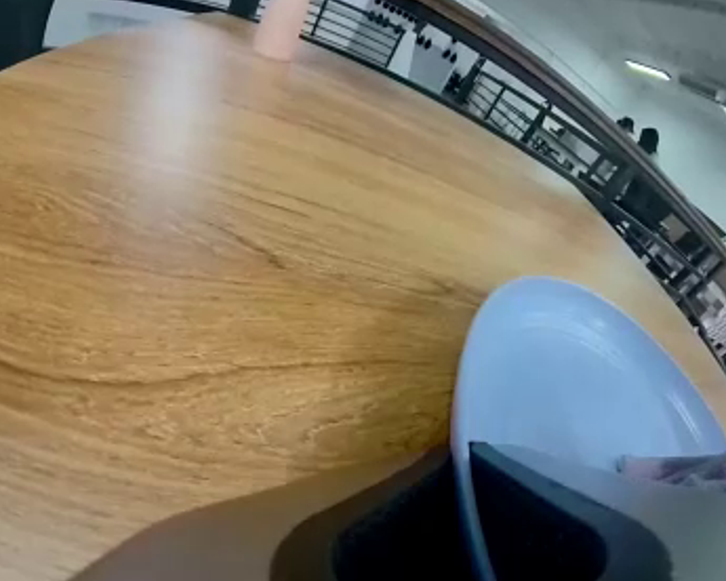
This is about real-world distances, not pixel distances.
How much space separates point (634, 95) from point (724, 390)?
618.3 cm

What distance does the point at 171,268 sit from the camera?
0.419ft

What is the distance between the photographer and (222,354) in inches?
4.42

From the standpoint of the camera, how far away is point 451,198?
0.279 metres

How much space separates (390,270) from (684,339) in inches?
19.45

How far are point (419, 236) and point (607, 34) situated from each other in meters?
6.493

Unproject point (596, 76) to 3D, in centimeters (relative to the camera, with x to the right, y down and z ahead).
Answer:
(388.8, -391.5, 395.5)

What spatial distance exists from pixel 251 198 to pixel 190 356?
9.8 cm

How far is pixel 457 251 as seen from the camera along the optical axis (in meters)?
0.218

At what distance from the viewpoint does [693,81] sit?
8.141 ft

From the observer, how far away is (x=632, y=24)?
273.1 cm

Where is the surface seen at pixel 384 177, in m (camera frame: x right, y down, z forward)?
(0.015, -0.092, 0.254)

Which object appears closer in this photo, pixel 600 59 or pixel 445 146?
pixel 445 146

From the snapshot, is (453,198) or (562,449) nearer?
(562,449)

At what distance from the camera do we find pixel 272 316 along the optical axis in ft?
0.428

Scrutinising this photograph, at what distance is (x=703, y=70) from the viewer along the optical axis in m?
2.183

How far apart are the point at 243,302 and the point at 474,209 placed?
234mm

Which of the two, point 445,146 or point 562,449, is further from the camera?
point 445,146

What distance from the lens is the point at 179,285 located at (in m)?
0.124

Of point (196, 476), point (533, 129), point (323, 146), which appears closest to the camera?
point (196, 476)

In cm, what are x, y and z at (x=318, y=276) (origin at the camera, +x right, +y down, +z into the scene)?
(-2.1, -0.6, 15.4)

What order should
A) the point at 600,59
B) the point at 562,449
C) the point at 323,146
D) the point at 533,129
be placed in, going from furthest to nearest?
the point at 600,59
the point at 533,129
the point at 323,146
the point at 562,449

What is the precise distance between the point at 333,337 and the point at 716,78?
5.780m
